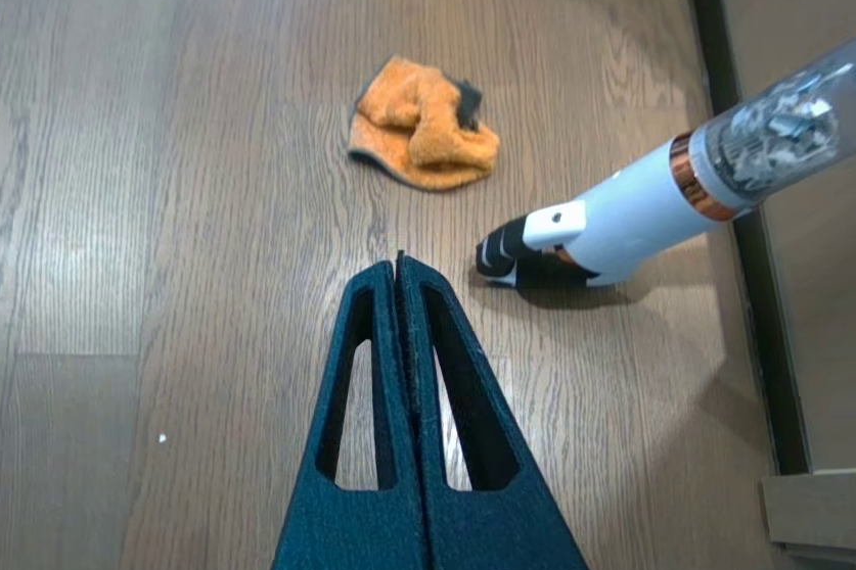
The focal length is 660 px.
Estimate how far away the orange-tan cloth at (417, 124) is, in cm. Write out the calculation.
Physical span: about 17.0 cm
Edges: (361, 97), (495, 162)
Span in pixels = sqrt((495 - 361)^2 + (162 - 97)^2) = 149 px
Depth = focal length * physical span / span in pixels = 660 * 17.0 / 149 = 75.3 cm
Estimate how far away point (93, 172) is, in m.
0.743
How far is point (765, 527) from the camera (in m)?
0.620
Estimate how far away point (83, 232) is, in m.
0.721
